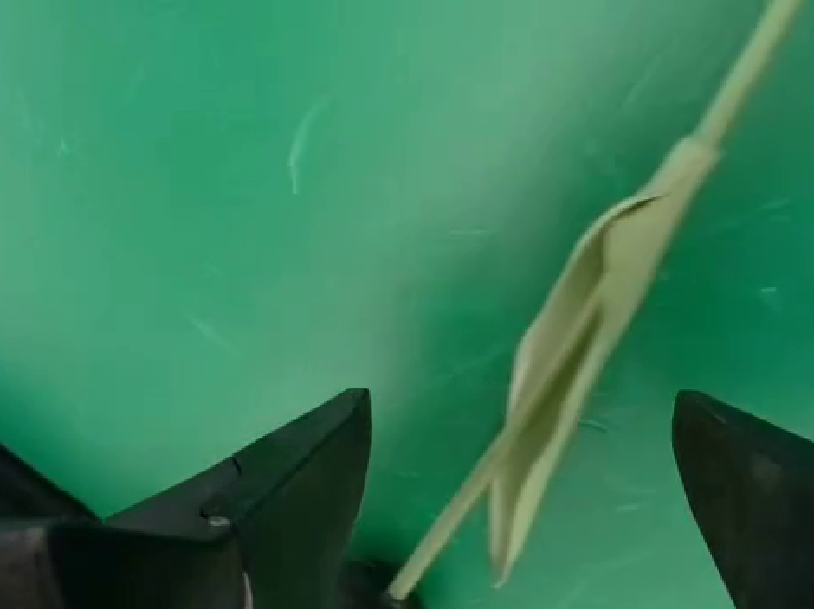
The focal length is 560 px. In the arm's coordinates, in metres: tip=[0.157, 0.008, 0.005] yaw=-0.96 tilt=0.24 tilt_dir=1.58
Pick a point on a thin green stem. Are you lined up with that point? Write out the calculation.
Thin green stem: pixel (587, 329)
Where the gripper would land: (514, 385)
Offset right in the image ≈ 0.015 m
Offset up in the image ≈ 0.015 m
Image right, in the arm's axes = (cos(yaw), sin(yaw)) = (cos(-0.96), sin(-0.96)) = (0.574, -0.819)
Image up, in the arm's axes = (-sin(yaw), cos(yaw)) = (0.819, 0.574)
Move = offset right × image right + offset up × image up = 0.015 × (0.574, -0.819) + 0.015 × (0.819, 0.574) = (0.021, -0.004) m
Goal = tip + move = (0.157, 0.008) + (0.021, -0.004) = (0.178, 0.004) m
Distance to move = √(0.021² + (-0.004)²) = 0.021 m
Lined up (within 0.02 m)? 0.021 ≥ 0.02, so no
